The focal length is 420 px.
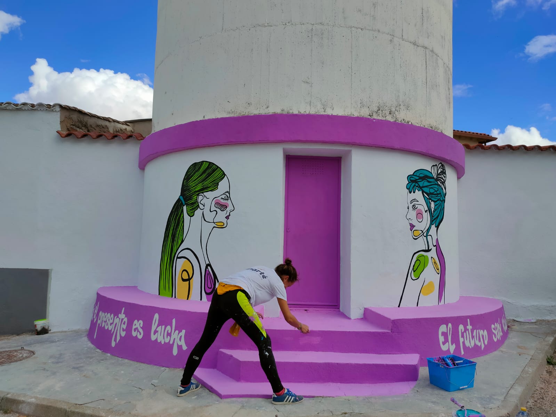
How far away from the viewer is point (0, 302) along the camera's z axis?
307 inches

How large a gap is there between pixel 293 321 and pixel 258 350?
491 millimetres

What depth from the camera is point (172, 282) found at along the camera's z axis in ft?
21.9

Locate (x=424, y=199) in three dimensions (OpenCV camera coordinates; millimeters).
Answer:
(2281, -138, 6629)

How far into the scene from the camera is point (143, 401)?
448 cm

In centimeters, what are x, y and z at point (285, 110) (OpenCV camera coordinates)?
(11, -145, 629)

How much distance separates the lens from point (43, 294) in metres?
7.92

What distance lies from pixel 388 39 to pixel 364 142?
1.80 metres

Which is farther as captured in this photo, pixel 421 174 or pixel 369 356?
pixel 421 174

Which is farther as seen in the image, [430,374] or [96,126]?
[96,126]

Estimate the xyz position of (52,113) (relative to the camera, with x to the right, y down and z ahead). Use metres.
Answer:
(-4.37, -1.84, 8.21)

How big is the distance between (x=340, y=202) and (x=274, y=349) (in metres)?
2.48

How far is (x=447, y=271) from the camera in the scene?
6938 millimetres

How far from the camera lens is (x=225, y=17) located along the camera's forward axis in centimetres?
670

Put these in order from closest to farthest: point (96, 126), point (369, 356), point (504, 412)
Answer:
point (504, 412)
point (369, 356)
point (96, 126)

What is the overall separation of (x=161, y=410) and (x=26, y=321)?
195 inches

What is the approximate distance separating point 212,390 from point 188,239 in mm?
2489

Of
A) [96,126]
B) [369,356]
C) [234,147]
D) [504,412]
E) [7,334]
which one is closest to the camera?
[504,412]

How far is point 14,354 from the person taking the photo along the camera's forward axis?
6199 millimetres

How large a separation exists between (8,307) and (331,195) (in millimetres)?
6247

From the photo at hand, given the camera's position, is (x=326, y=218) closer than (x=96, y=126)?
Yes

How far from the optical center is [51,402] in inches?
175

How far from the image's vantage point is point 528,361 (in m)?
5.81
